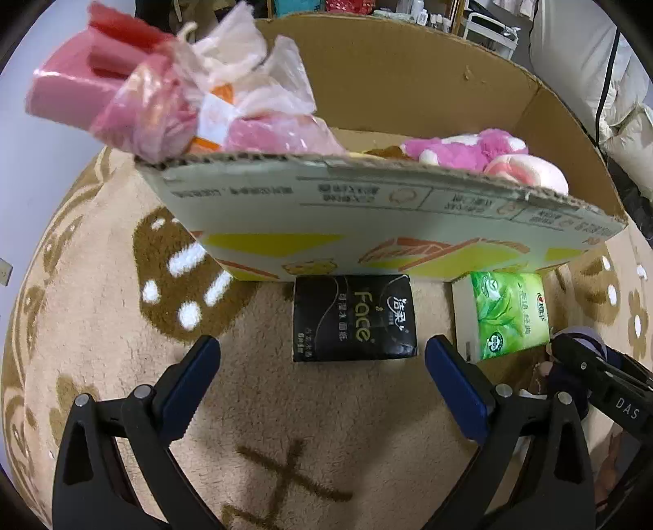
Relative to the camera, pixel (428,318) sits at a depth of 0.15m.
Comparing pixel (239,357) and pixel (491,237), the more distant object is pixel (239,357).
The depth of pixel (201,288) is 0.15m.
